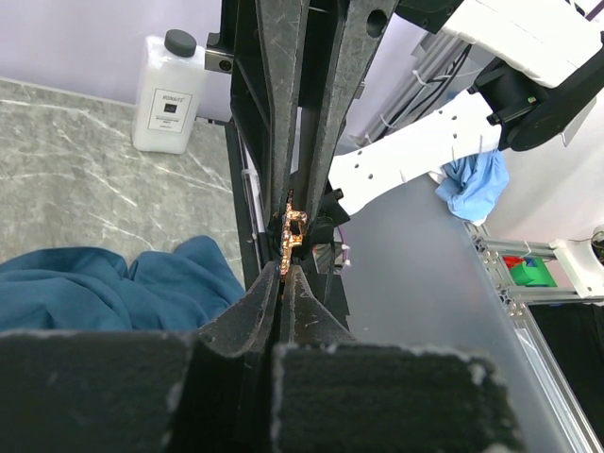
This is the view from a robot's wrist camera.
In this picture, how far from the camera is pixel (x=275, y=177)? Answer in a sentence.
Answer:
Seen from the camera, pixel (x=275, y=177) lies at a depth of 13.6 centimeters.
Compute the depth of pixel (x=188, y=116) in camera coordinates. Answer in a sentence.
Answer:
From the viewpoint of this photo, pixel (x=188, y=116) is 50.8 centimeters away.
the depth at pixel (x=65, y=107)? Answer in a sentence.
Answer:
The depth of pixel (x=65, y=107) is 52.4 centimeters.
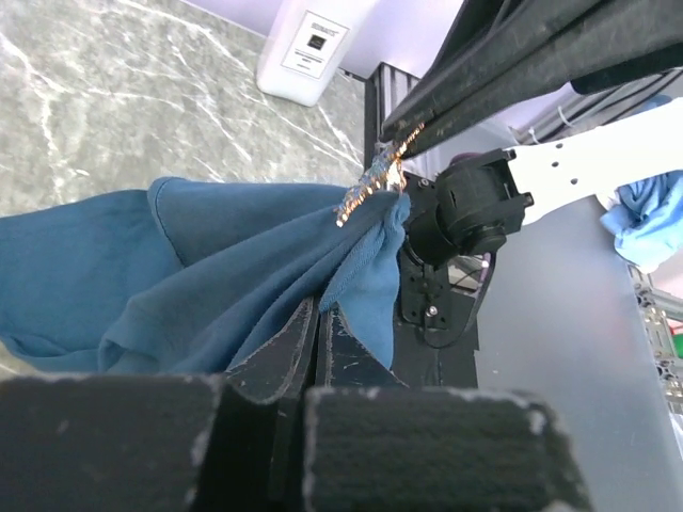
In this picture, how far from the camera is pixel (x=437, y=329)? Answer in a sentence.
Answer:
Seen from the camera, pixel (x=437, y=329) lies at a depth of 46.3 centimeters.
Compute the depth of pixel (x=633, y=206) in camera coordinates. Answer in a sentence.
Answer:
From the viewpoint of this photo, pixel (x=633, y=206) is 70.7 centimeters away.
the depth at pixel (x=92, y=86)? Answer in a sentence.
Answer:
The depth of pixel (x=92, y=86) is 39.0 centimeters.
